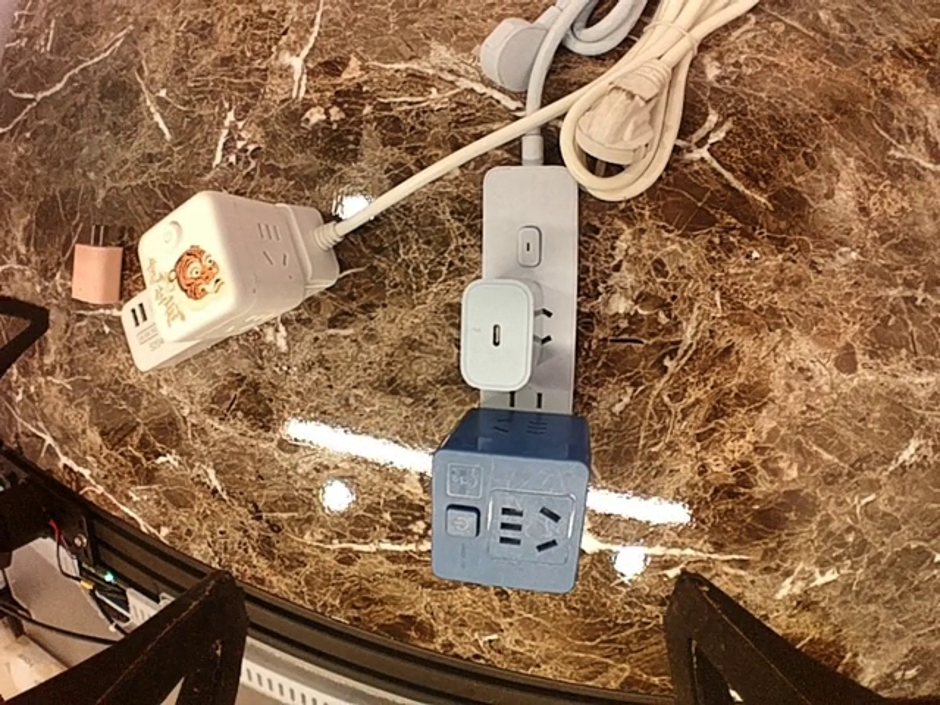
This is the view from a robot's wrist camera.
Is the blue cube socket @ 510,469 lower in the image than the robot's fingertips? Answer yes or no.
No.

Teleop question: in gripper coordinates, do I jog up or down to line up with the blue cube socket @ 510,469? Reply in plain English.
For pointing at the blue cube socket @ 510,469, the required vertical shift in the tool frame is down.

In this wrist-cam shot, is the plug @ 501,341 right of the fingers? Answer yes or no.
yes

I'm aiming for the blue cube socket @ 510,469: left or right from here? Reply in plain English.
To bring the tool in line with the blue cube socket @ 510,469, nudge it right.

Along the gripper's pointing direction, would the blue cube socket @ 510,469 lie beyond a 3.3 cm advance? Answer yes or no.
yes

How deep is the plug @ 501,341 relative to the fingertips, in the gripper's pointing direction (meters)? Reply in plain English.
Projected onto the approach axis, the distance from the fingertips to the plug @ 501,341 comes to 0.111 m.

